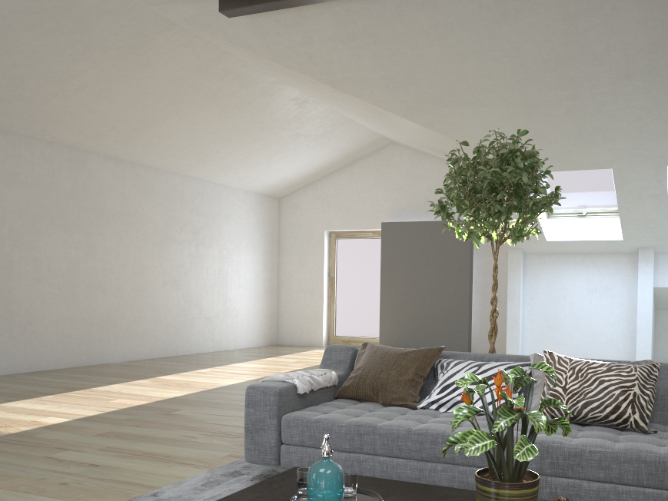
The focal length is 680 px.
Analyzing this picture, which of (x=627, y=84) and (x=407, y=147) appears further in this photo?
(x=407, y=147)

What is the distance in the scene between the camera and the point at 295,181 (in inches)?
497

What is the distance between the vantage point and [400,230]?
38.3 feet

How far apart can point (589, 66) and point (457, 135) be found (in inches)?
70.6

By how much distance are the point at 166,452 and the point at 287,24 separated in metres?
4.17

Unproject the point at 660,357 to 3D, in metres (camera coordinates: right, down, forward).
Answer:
(4.95, 1.61, 9.83)

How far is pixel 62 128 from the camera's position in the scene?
8.58m

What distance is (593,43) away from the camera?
596 centimetres

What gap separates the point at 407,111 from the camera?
748cm

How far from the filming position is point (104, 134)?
29.5 feet

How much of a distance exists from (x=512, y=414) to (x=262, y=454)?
1.81m

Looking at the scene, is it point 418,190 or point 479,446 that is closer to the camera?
point 479,446

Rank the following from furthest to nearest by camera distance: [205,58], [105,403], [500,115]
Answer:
[205,58]
[500,115]
[105,403]

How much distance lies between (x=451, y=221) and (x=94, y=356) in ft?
21.6

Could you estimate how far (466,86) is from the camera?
22.6ft

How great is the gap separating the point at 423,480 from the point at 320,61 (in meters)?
5.04

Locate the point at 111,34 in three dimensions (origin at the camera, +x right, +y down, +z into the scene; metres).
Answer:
(-2.17, -2.10, 7.17)

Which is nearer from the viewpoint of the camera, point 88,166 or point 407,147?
point 88,166

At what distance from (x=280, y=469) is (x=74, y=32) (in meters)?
5.06

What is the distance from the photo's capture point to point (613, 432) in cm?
291

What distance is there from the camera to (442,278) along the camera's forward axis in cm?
1125

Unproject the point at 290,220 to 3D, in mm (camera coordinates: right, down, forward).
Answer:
(-810, -546, 13097)

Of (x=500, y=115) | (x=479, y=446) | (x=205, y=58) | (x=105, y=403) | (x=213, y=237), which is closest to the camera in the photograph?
(x=479, y=446)
